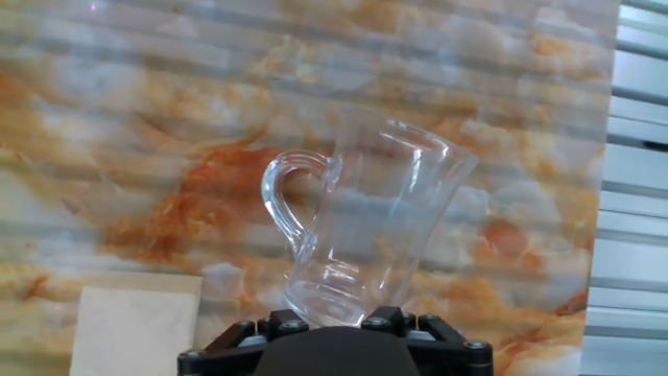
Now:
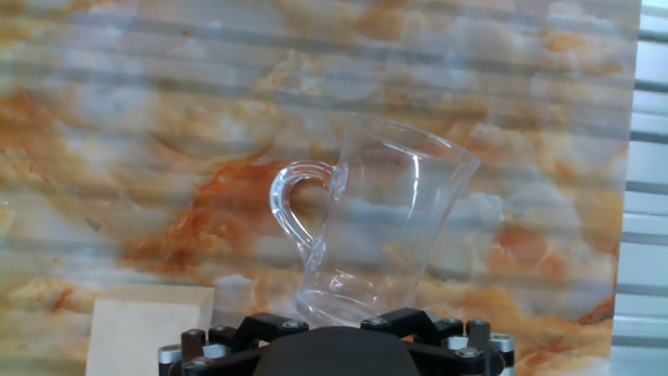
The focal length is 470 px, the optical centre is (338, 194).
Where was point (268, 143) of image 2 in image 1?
[261, 129]
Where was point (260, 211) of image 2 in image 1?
[250, 198]
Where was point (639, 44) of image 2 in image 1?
[616, 53]
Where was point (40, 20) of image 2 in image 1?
out of view
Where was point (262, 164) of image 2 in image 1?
[254, 150]
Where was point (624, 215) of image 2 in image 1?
[599, 213]
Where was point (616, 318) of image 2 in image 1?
[589, 309]
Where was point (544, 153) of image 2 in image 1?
[528, 151]
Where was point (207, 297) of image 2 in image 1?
[198, 285]
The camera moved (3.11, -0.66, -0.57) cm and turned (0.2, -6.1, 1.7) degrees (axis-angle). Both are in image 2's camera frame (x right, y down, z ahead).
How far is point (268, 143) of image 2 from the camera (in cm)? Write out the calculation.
Match in image 1: (261, 129)
Lens distortion: small
With the camera's turn undone = (261, 129) rotated by (-0.2, 6.1, -1.7) degrees = (310, 133)
Disparity in x = 310 - 268 = 42 px
Pixels from centre = 310 - 338 = -28 px
Depth = (focal length * move right - pixels from centre * move ahead) / disparity = (470 * 3.11 - (-28) * (-0.57)) / 42 = (1461.7 - 15.96) / 42 = 1445.74 / 42 = 34.4 cm
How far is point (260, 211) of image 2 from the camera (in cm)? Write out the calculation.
Match in image 1: (250, 198)
Lens distortion: small
With the camera's turn undone = (250, 198) rotated by (-0.2, 6.1, -1.7) degrees = (301, 201)
Disparity in x = 301 - 260 = 41 px
Pixels from centre = 301 - 338 = -37 px
Depth = (focal length * move right - pixels from centre * move ahead) / disparity = (470 * 3.11 - (-37) * (-0.57)) / 41 = (1461.7 - 21.09) / 41 = 1440.61 / 41 = 35.1 cm
